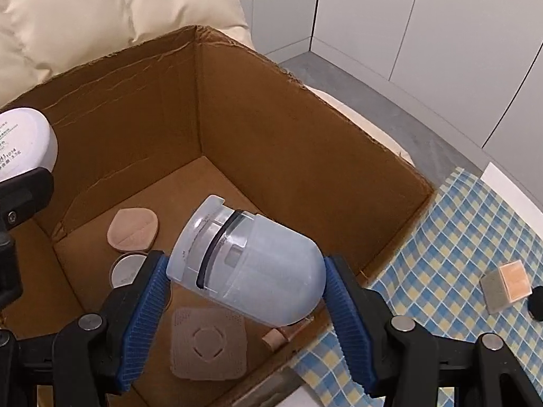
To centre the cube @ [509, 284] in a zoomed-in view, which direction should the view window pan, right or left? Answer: right
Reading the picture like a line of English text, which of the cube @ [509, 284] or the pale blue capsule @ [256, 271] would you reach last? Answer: the cube
